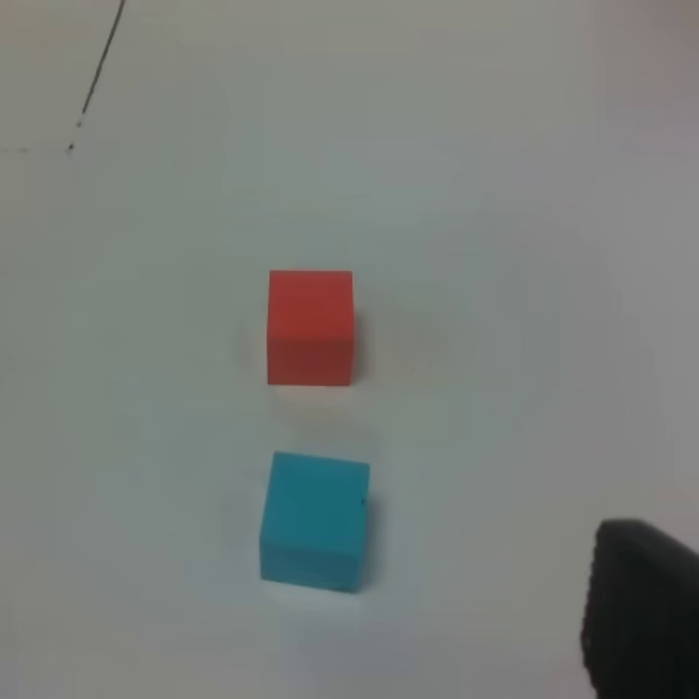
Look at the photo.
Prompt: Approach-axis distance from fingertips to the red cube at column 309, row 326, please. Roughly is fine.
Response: about 270 mm

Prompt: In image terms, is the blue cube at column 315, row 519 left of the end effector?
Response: no

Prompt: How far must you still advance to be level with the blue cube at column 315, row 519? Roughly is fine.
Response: about 189 mm

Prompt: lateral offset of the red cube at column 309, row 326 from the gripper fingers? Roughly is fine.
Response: 32 mm to the right

